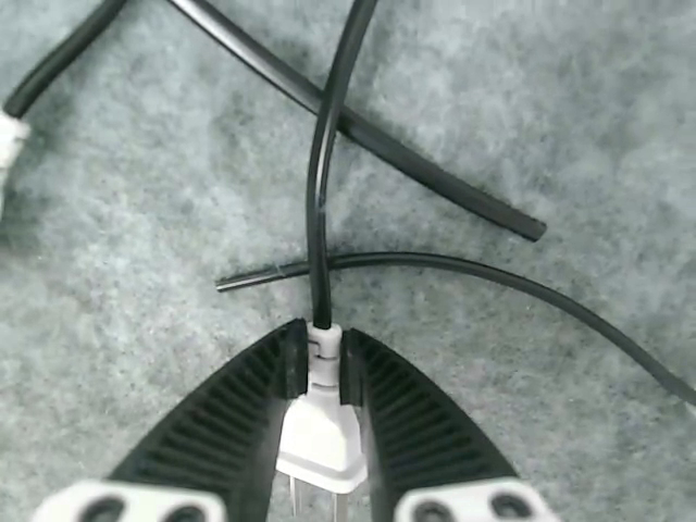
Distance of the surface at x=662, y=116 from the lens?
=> about 11.3cm
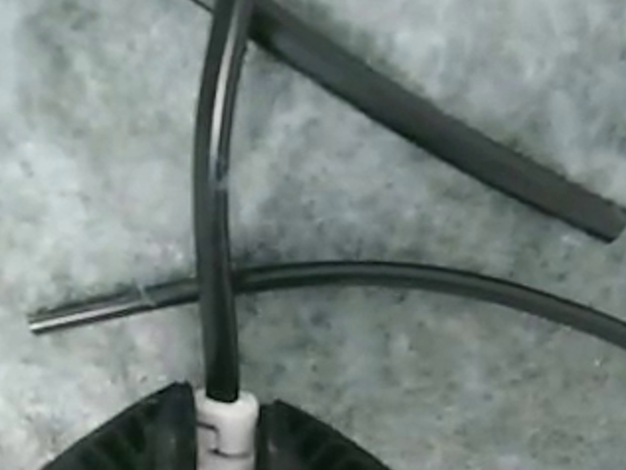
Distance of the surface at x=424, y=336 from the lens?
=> about 12.3cm
